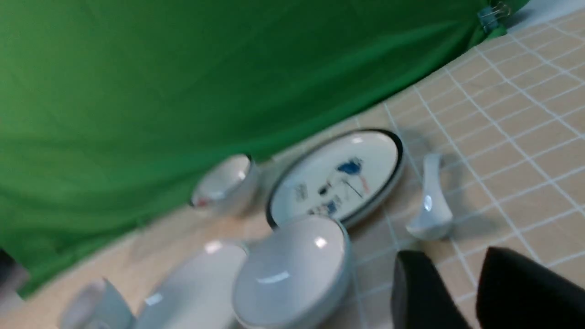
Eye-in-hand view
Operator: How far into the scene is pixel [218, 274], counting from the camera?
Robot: roughly 52.1 centimetres
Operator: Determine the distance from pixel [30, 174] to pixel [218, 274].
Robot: roughly 48.1 centimetres
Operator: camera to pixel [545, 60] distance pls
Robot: roughly 52.2 centimetres
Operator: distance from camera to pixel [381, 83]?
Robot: roughly 65.6 centimetres
